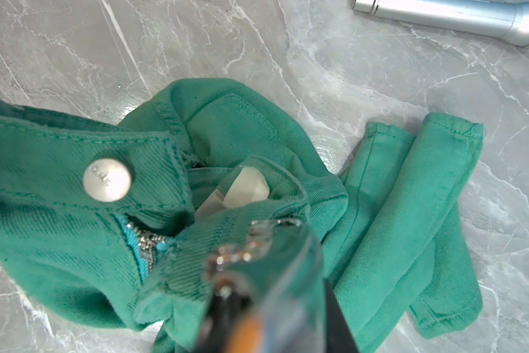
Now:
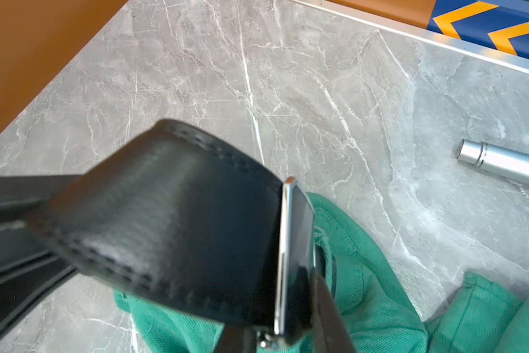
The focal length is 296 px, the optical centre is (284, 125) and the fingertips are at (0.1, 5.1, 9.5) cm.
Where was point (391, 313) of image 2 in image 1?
[314, 189]
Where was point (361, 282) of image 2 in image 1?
[284, 165]
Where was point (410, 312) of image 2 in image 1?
[331, 181]
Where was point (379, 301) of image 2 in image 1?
[302, 180]
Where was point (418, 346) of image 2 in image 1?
[340, 211]
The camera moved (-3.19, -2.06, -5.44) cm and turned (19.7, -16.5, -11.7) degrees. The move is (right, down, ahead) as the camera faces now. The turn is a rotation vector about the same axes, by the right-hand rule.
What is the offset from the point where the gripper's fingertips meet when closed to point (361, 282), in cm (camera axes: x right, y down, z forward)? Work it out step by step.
Same point in image 1: (284, 165)
Lens distortion: small
Without the rotation = (284, 165) rotated by (-19.7, 16.5, 11.7) degrees = (356, 291)
Parallax in y = 291 - 282 = 9 px, too small to triangulate
Depth by eye ≈ 31.2 cm
Right of the camera ≈ 8.1 cm
Down from the camera ≈ 15.5 cm
Offset = (right, down, depth) - fingertips = (8.1, 15.5, 31.2) - (0.1, 5.1, 9.5) = (8.0, 10.4, 21.7) cm
Between the fingers? no
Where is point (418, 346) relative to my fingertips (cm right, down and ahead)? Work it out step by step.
Same point in image 1: (340, 211)
Lens distortion: small, but non-square pixels can throw off triangulation
Depth by eye ≈ 26.3 cm
Right of the camera ≈ 12.0 cm
Down from the camera ≈ 18.4 cm
Offset = (right, down, depth) - fingertips = (12.0, 18.4, 26.3) - (0.1, 5.1, 9.5) = (11.9, 13.3, 16.8) cm
Between the fingers? no
